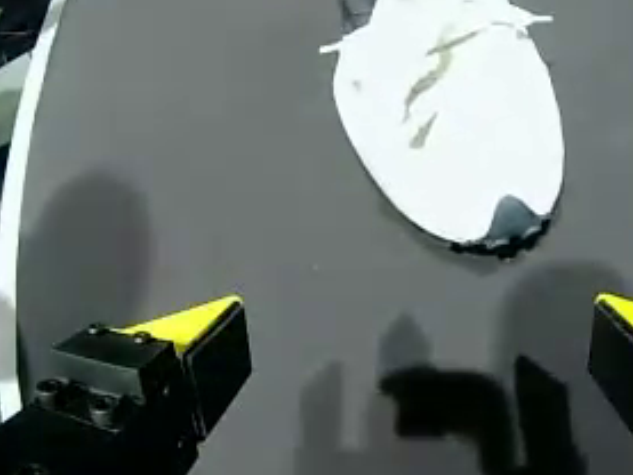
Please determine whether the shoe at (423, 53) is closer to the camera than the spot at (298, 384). Yes.
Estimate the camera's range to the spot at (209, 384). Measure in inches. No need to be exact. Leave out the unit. 4
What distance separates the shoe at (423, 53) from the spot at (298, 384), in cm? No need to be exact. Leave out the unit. 17
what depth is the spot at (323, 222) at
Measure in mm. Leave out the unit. 268
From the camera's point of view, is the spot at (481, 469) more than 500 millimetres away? No.
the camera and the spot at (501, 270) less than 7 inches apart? No.
